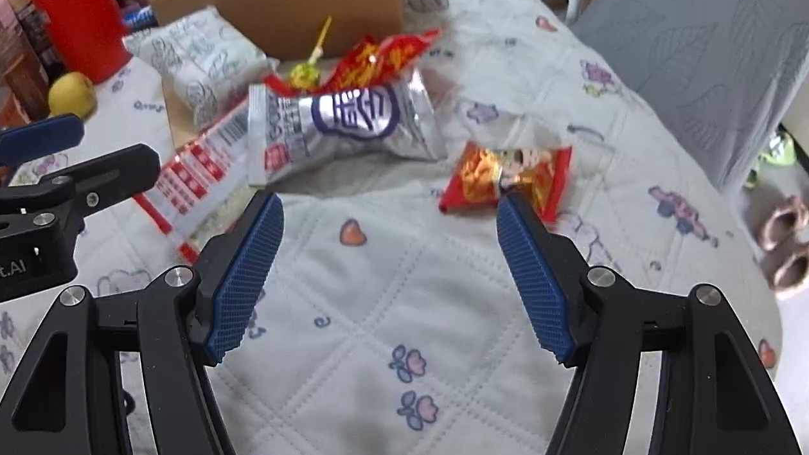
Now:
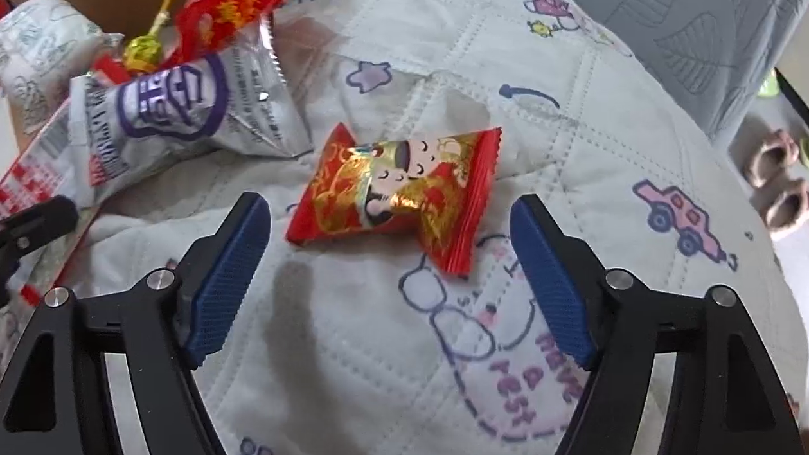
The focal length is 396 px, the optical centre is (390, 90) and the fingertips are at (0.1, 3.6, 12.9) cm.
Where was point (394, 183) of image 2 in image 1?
[516, 170]
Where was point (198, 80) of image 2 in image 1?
[381, 100]
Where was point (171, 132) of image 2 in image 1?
[352, 134]
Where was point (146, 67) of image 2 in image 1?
[309, 86]
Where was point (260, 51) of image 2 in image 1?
[413, 88]
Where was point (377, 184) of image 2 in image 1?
[506, 169]
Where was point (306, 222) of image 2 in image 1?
[453, 195]
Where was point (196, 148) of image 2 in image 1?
[359, 149]
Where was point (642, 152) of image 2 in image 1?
[655, 173]
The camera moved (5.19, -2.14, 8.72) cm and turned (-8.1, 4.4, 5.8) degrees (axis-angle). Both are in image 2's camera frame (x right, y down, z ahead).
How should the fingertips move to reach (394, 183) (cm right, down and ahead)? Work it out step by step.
Match in image 1: (516, 170)
Lens distortion: too large to triangulate
Depth ≈ 12.1 cm
Right of the camera = (x - centre x) * depth / focal length = (394 - 390) * 12.1 / 396 = 0.1 cm
Down from the camera = (y - centre y) * depth / focal length = (183 - 90) * 12.1 / 396 = 2.8 cm
From the fingertips = (right, down, depth) - fingertips = (0.1, 2.8, 12.1) - (0.1, 3.6, 12.9) = (0.0, -0.8, -0.8) cm
Between the fingers? yes
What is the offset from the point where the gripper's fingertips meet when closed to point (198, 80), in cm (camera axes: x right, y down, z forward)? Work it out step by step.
Match in image 1: (381, 100)
Lens distortion: too large to triangulate
Depth ≈ 14.6 cm
Right of the camera ≈ -7.7 cm
Down from the camera ≈ -0.4 cm
From the fingertips = (right, down, depth) - fingertips = (-7.7, -0.4, 14.6) - (0.1, 3.6, 12.9) = (-7.8, -4.0, 1.7) cm
Between the fingers? no
